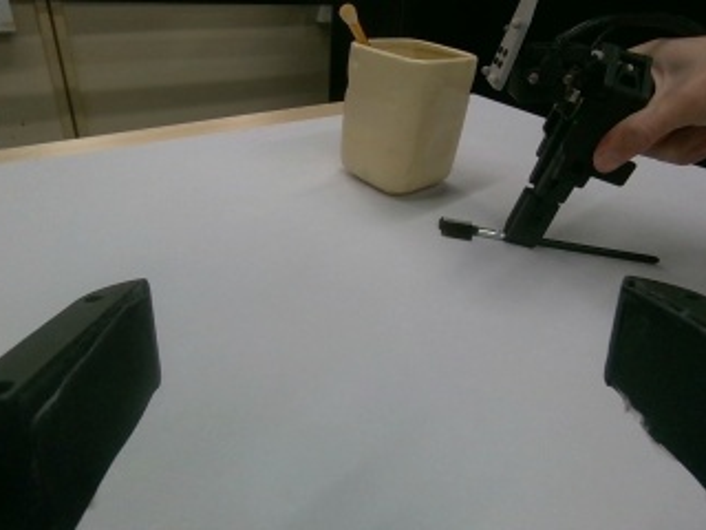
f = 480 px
For the cream cup seen at (407, 109), the width is 3.9 inches.
